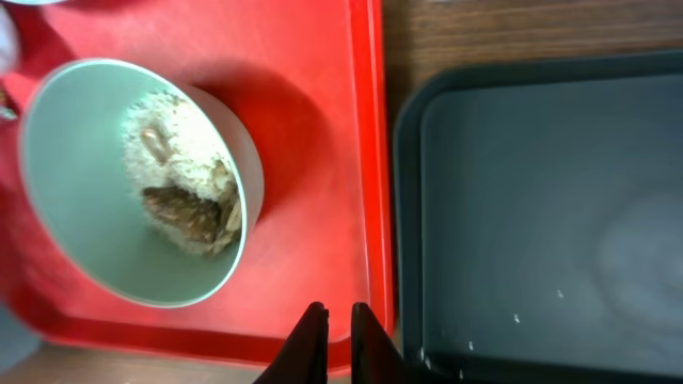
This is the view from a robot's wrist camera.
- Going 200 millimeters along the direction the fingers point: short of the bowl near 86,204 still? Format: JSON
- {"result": false}
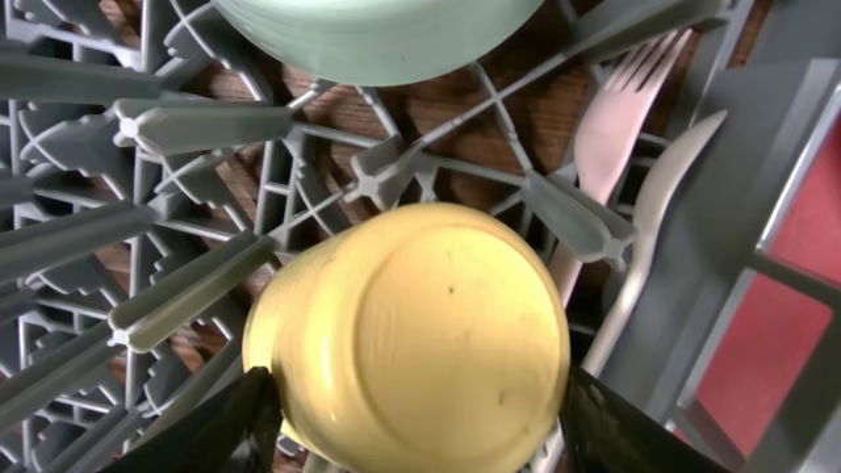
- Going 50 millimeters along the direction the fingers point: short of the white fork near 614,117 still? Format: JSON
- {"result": true}
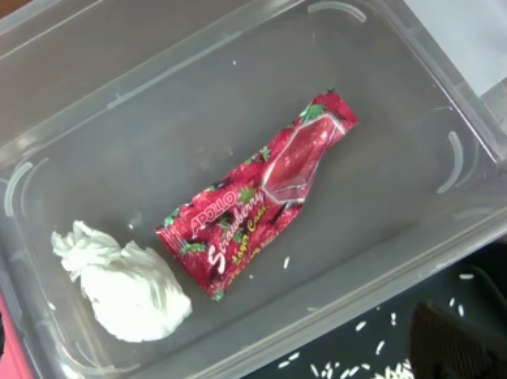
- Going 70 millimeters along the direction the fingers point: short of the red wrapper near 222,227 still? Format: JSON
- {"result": true}
